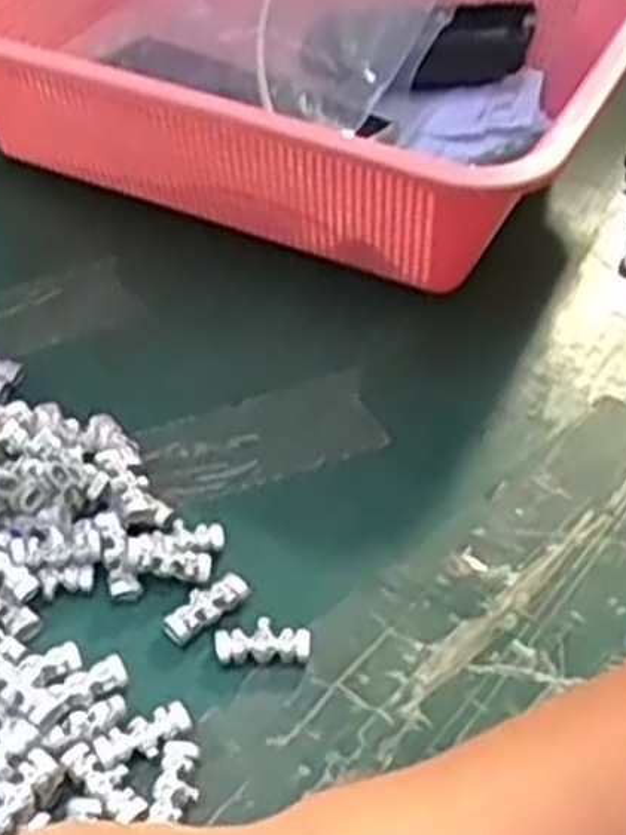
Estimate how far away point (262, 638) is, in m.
0.370
